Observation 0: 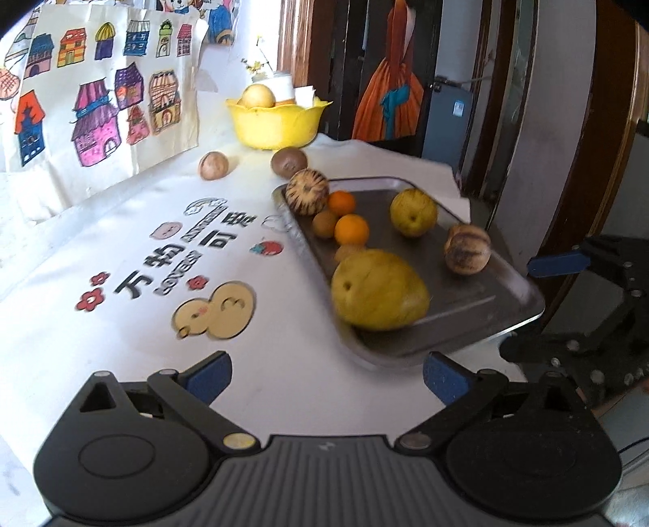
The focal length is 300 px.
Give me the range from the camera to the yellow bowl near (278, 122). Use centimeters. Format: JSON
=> {"answer_cm": 47.6}
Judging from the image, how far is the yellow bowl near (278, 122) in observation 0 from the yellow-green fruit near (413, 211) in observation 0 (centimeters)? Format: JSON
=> {"answer_cm": 33.5}
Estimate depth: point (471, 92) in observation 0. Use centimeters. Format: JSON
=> {"answer_cm": 151.2}
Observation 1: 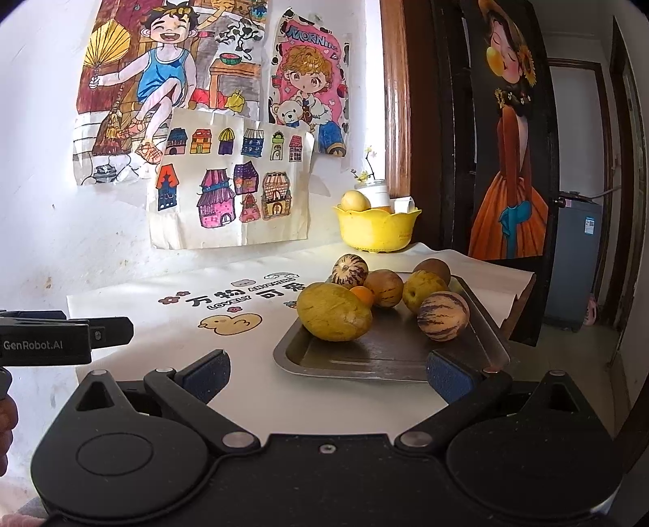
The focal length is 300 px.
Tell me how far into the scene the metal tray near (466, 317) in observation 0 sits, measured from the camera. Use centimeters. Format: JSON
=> {"answer_cm": 22.7}
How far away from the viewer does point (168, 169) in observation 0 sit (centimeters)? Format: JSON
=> {"answer_cm": 42.4}
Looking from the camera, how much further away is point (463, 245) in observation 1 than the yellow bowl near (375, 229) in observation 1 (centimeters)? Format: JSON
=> {"answer_cm": 32.2}
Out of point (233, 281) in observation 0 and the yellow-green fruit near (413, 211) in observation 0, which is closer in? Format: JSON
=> {"answer": "point (233, 281) in observation 0"}
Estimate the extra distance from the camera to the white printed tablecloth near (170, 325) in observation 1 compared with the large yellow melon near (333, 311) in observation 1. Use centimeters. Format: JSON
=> {"answer_cm": 4.3}
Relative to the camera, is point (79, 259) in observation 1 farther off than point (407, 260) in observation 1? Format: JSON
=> {"answer": false}
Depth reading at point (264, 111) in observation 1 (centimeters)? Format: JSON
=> {"answer_cm": 55.6}
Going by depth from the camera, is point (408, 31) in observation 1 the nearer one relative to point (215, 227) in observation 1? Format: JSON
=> {"answer": false}
